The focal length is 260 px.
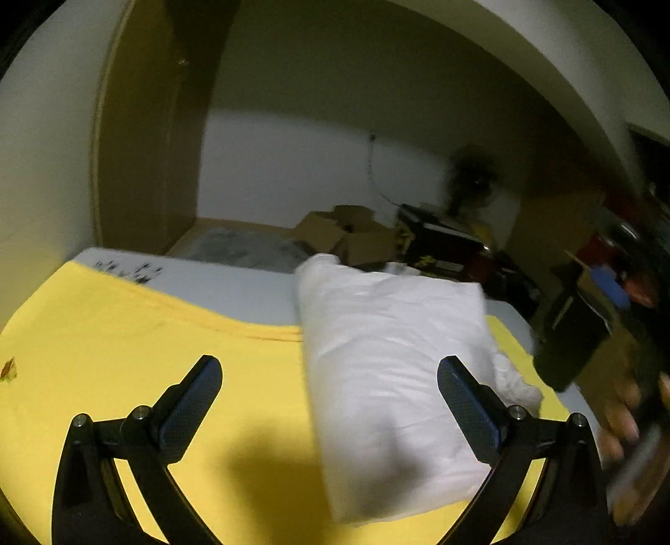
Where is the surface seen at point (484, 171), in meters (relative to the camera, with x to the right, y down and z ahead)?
(1.024, -0.735, 1.382)

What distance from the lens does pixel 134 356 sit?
290mm

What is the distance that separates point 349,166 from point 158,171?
3.945ft

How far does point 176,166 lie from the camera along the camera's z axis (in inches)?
42.66

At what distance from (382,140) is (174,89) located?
4.395ft

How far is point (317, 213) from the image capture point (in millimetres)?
1486

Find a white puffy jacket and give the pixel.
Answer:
(389, 369)

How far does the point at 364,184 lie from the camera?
171.3 centimetres

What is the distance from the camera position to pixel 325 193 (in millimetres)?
1716

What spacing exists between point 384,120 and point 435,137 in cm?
41.7

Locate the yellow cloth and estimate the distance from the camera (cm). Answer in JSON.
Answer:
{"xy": [125, 343], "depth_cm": 30.2}

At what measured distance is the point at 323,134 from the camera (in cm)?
149.7

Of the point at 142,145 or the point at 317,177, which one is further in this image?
the point at 317,177

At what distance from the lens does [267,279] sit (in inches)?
20.65

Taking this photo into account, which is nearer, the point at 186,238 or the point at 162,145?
the point at 162,145

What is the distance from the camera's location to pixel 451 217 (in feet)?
5.570

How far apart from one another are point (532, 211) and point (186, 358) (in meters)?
2.545

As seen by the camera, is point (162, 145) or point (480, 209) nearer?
point (162, 145)

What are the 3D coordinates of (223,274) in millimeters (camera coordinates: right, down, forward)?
(-225, -16, 505)

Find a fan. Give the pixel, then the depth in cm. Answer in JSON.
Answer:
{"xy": [473, 180], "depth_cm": 143.3}
